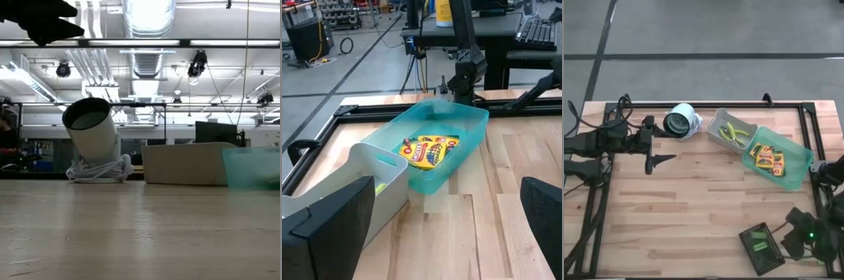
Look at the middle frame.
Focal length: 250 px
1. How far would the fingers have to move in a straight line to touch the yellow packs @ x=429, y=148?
I estimate 17.4 in.
